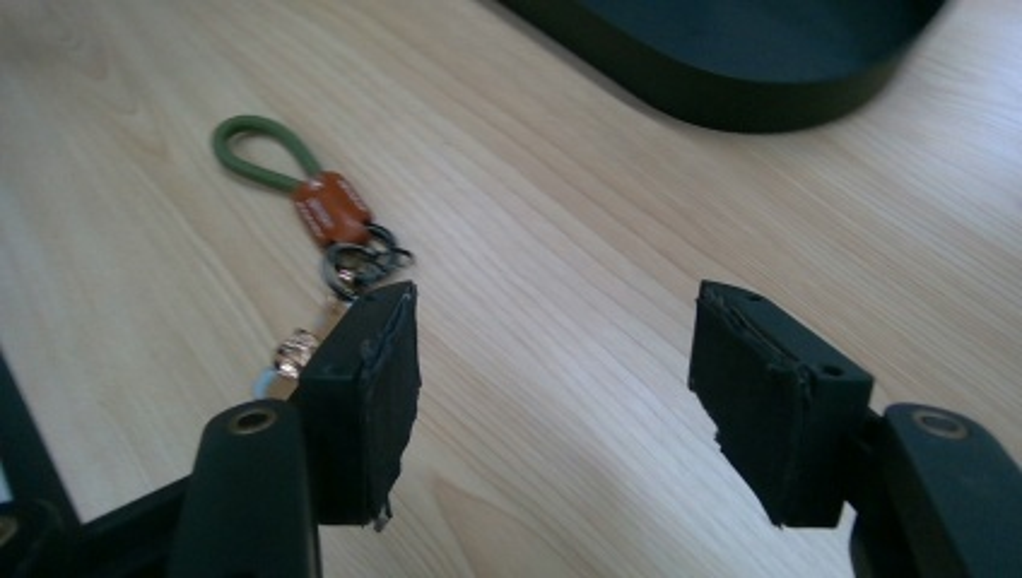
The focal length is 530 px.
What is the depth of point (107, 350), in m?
0.212
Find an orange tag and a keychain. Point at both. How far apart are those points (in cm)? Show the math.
Orange tag: at (331, 208), depth ≈ 21.7 cm
Keychain: at (362, 256), depth ≈ 21.0 cm
Gap across the image ≈ 2.6 cm
Depth gap = 21.7 − 21.0 = 0.7 cm
Straight-line distance = √(gap across the image² + depth gap²) = √(2.6² + 0.7²) = 2.7 cm
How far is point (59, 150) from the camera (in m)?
0.265
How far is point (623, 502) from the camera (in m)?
0.169
